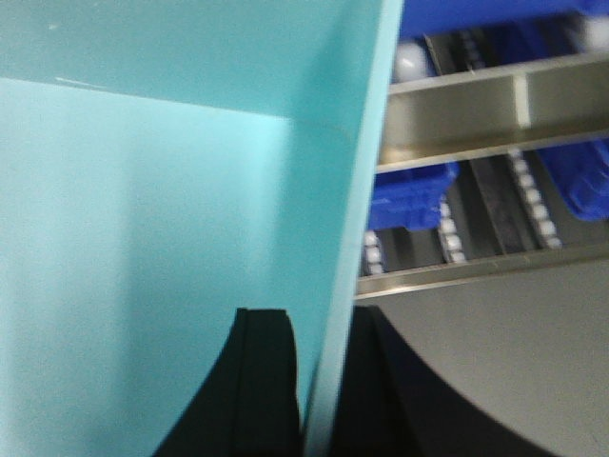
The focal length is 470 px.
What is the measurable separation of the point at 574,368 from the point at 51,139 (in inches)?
41.95

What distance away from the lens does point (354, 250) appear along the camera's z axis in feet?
0.349

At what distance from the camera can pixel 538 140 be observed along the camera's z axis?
0.371 meters

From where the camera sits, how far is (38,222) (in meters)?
0.202

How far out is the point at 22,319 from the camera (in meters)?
0.196

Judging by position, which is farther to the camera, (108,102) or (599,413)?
(599,413)

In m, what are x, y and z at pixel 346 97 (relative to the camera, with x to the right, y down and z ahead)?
(0.017, -0.045, 0.182)

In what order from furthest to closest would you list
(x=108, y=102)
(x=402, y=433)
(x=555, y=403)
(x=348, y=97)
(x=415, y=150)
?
(x=555, y=403) → (x=415, y=150) → (x=108, y=102) → (x=348, y=97) → (x=402, y=433)

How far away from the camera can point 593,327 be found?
39.40 inches

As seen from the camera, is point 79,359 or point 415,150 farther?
point 415,150

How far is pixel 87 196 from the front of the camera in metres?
0.203

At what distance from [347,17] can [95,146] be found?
0.124 meters

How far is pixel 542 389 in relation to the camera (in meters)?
0.949

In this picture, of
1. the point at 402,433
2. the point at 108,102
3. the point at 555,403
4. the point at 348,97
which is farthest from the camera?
the point at 555,403

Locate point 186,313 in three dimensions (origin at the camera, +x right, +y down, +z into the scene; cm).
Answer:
(-4.9, 4.3, 19.9)

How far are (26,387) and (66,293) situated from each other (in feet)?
0.131

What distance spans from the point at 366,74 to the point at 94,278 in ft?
0.459

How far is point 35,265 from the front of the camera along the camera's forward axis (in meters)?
0.199

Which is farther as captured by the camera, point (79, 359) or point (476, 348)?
point (476, 348)

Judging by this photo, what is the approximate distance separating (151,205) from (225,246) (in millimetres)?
37

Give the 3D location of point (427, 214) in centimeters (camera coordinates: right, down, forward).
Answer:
(20.8, 0.3, 78.8)

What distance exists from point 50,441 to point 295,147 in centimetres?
15.6

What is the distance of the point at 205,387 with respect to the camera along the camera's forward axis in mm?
82
